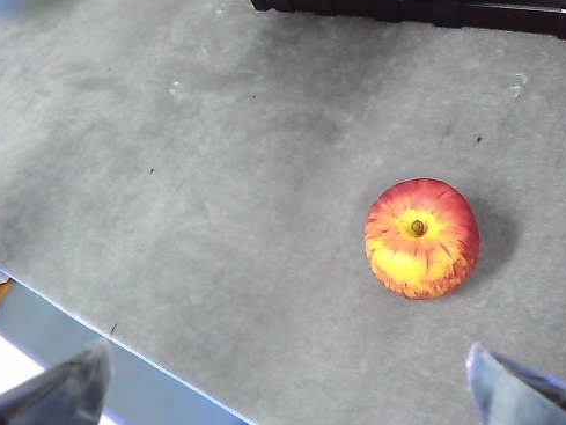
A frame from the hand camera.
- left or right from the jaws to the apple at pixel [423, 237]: right
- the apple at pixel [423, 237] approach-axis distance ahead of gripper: 169 millimetres
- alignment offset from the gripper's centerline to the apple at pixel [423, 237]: right: 75 millimetres, down: 26 millimetres
